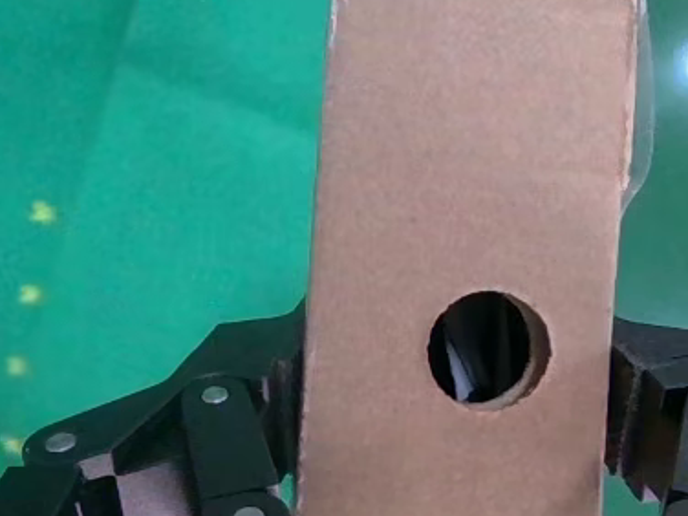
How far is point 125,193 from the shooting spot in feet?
1.784

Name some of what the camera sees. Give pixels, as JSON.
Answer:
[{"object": "box", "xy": [471, 174]}]

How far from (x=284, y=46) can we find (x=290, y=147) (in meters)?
0.076

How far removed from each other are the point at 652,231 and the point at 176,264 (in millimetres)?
412

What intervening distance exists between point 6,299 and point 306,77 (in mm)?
258

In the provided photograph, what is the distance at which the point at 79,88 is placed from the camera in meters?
0.543

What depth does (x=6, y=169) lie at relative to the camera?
523 millimetres

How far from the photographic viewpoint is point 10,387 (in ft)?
1.661

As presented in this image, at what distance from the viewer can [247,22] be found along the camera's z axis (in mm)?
590

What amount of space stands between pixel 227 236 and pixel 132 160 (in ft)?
0.267

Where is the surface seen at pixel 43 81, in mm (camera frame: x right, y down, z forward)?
(-195, -115, 536)

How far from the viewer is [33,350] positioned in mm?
514

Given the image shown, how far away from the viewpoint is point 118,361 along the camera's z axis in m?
0.529

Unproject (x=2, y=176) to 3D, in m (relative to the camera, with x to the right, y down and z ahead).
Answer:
(-0.215, -0.051, 0.521)

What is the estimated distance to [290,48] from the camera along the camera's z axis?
1.964 ft
